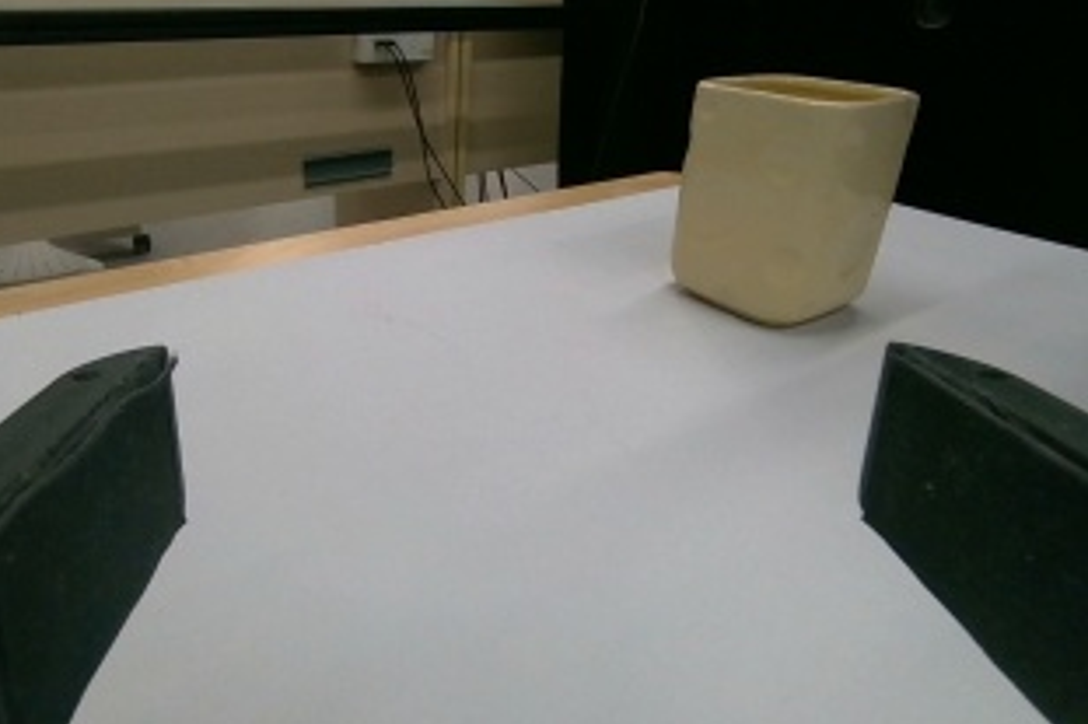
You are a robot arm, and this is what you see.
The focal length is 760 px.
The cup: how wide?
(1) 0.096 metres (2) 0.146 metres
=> 1
